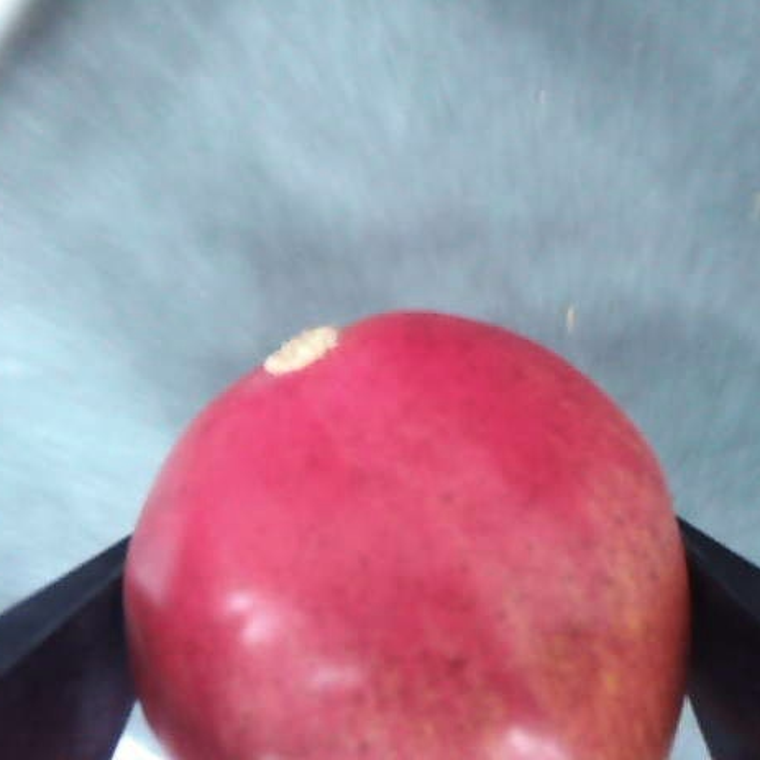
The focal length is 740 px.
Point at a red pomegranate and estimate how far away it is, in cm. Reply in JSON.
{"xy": [414, 547], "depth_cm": 7.4}
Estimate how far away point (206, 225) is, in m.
0.15
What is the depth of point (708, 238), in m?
0.14
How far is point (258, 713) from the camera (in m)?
0.07
